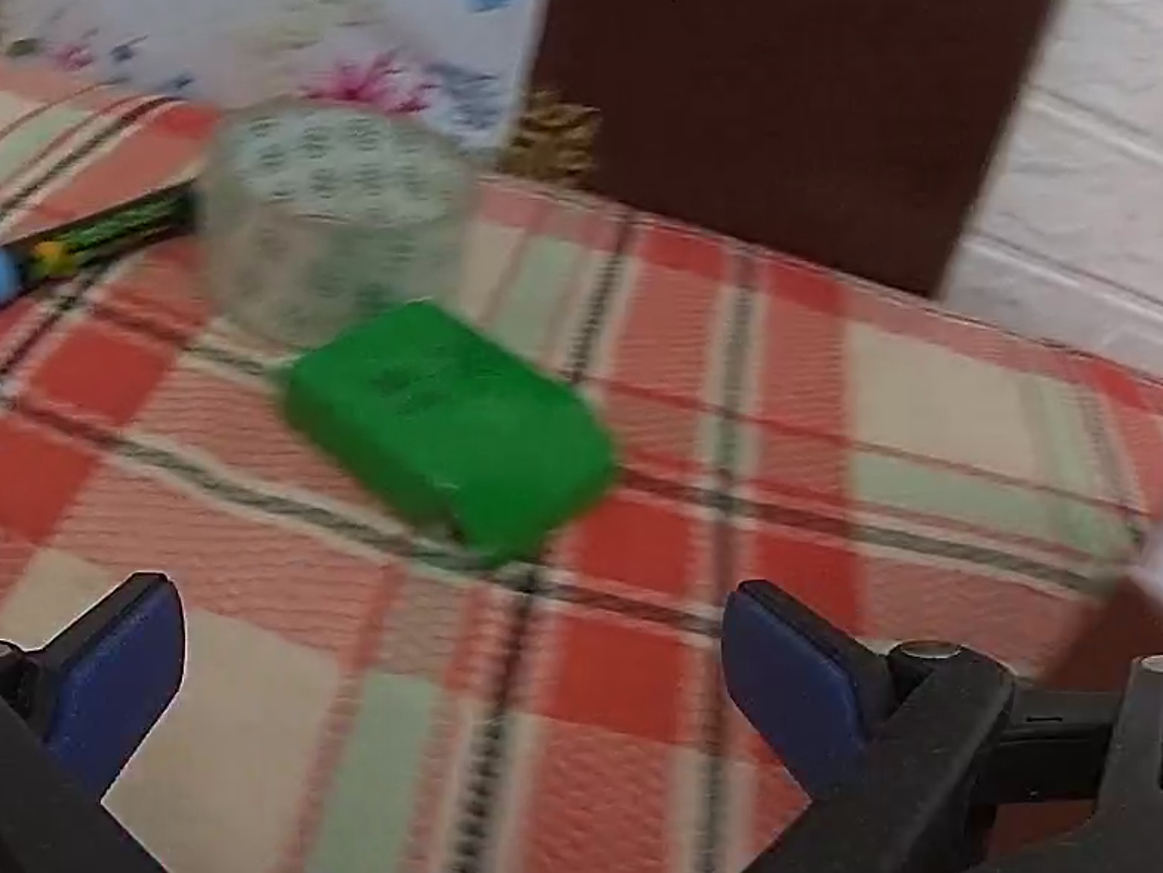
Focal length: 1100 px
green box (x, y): x=454, y=423
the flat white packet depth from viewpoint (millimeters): Flat white packet not found.
